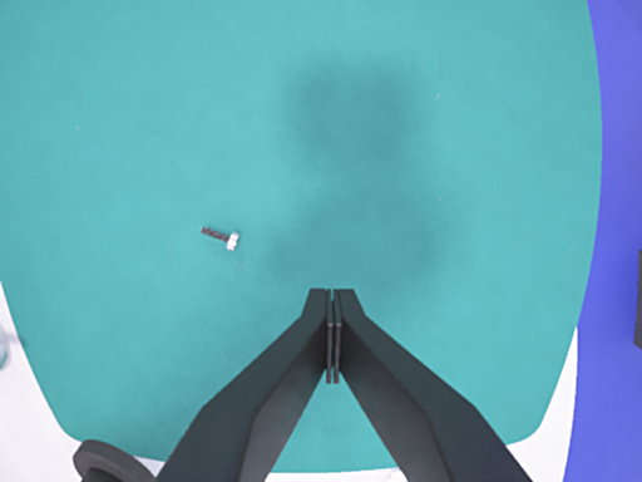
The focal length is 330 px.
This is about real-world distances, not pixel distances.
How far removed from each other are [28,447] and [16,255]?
0.277 metres

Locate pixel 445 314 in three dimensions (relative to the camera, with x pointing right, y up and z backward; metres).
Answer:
(0.074, -0.043, -0.184)

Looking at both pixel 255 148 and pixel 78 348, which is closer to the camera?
pixel 255 148

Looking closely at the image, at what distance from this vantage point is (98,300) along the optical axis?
0.180 m

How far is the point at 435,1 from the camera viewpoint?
14.0cm

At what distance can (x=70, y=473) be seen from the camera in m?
0.238

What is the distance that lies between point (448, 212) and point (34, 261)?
0.895 ft

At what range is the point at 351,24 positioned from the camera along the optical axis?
144mm

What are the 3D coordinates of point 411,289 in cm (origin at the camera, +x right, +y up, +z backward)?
(5.1, -2.7, -18.0)

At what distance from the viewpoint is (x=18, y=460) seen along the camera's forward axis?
24.4 cm

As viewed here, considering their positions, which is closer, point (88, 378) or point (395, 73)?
point (395, 73)

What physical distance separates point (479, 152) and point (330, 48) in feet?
0.313

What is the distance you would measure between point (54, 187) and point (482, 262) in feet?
0.875

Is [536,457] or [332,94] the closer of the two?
[332,94]

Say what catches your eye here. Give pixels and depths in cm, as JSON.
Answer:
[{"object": "bolt", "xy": [222, 237], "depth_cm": 16.5}]

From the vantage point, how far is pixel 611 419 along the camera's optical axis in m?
1.213

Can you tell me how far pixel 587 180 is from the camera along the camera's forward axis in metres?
0.164

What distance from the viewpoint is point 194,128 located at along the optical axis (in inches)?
6.17
